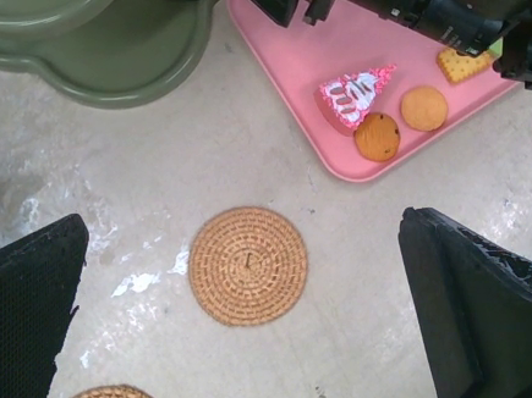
Which way along the image's horizontal axis does the small pink toy pastry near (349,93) need to go to meet the woven coaster near (247,254)? Reply with left or right.

Left

i'm wondering: would 200 millimeters forward take the fingertips past the woven coaster near (247,254)? (yes/no)

Yes

Please state how far the pink tray near (305,54) has to travel left/right, up/down and forward/back, in directions relative to the camera, to get to the woven coaster near (247,254). Give it in millimeters.

50 millimeters to the left, 175 millimeters down, 40 millimeters back

Tell me whether the woven coaster near (247,254) needs to go down or up in the image to reach the small pink toy pastry.

Up

